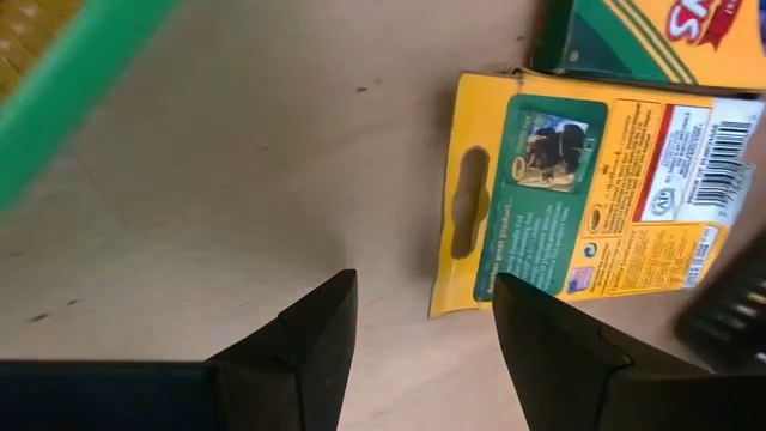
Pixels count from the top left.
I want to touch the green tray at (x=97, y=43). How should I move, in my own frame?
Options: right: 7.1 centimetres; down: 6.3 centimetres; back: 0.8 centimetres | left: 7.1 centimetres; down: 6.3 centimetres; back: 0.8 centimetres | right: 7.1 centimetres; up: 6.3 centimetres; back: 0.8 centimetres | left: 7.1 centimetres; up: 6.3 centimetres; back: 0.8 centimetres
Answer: left: 7.1 centimetres; up: 6.3 centimetres; back: 0.8 centimetres
